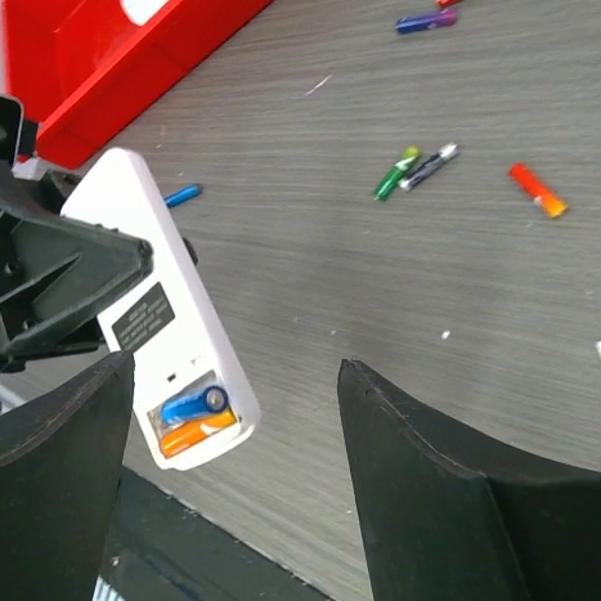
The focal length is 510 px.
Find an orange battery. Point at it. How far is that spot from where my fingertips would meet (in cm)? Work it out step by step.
Where the fingertips would meet: pixel (234, 369), depth ≈ 14.9 cm
Orange battery: pixel (523, 176), depth ≈ 30.6 cm
Forward = object depth - fingertip depth = 30.6 - 14.9 = 15.7 cm
Right of the fingertips ≈ 17.4 cm
Down from the fingertips ≈ -9.8 cm
Distance = √(forward² + right² + down²) = √(15.7² + 17.4² + (-9.8)²) = 25.4 cm
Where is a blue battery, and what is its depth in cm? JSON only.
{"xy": [203, 404], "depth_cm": 18.5}
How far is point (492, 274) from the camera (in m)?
0.314
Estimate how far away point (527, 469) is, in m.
0.070
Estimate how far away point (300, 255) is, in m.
0.402
